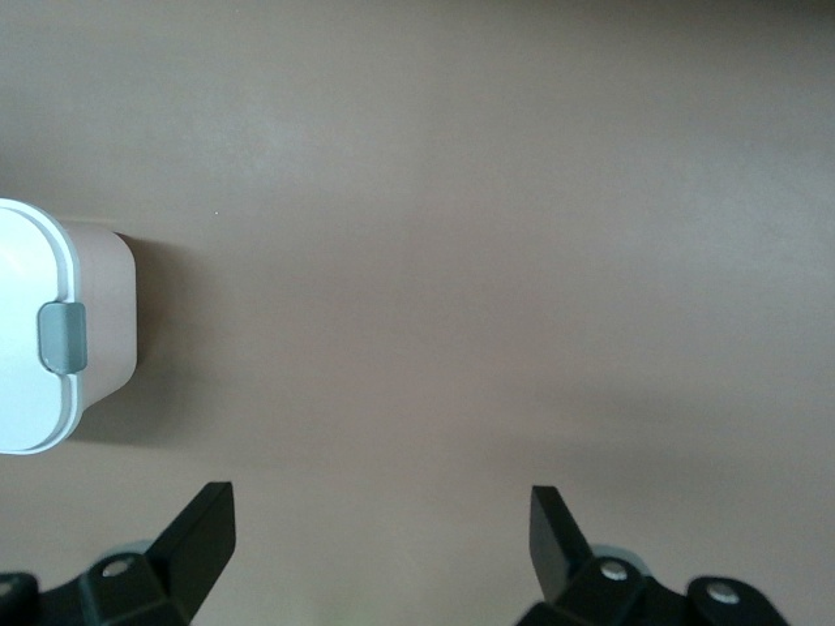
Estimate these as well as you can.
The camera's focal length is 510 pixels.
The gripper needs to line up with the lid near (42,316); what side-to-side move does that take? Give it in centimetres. 32.9 cm left, more or less.
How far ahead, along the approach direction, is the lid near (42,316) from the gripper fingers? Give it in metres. Around 0.296 m to go.
